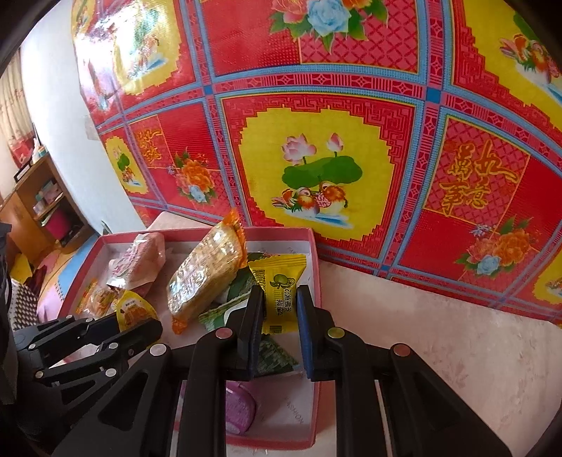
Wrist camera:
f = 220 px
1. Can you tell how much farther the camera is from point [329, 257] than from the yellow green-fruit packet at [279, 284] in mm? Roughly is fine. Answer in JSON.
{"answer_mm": 87}
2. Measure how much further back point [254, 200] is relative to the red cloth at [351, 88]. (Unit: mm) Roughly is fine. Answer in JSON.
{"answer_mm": 100}
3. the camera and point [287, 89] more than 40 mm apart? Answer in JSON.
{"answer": true}
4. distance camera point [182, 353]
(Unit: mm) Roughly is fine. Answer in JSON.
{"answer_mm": 67}
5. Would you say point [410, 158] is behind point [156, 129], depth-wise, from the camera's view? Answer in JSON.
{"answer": false}
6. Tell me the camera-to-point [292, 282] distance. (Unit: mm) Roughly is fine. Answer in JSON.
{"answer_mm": 115}
